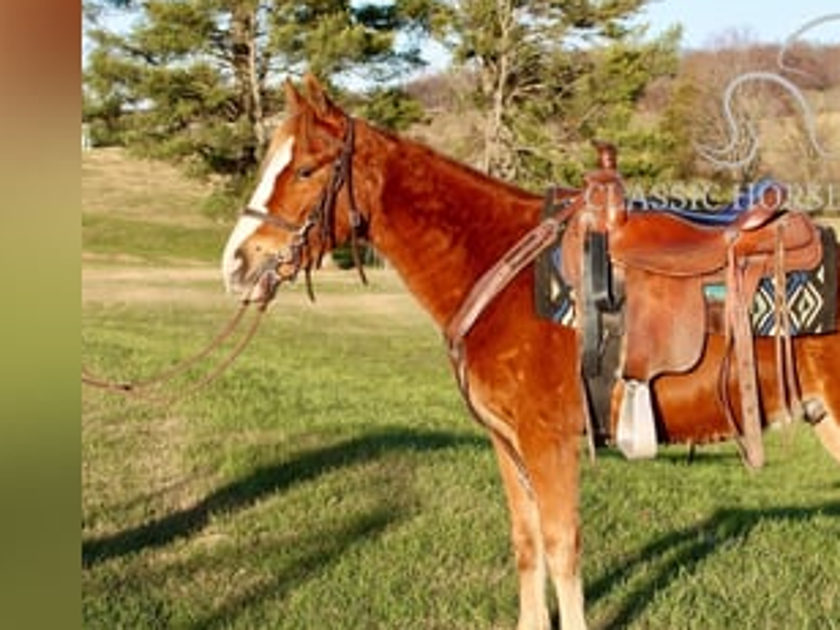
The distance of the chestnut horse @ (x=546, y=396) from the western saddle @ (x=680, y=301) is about 53 centimetres.
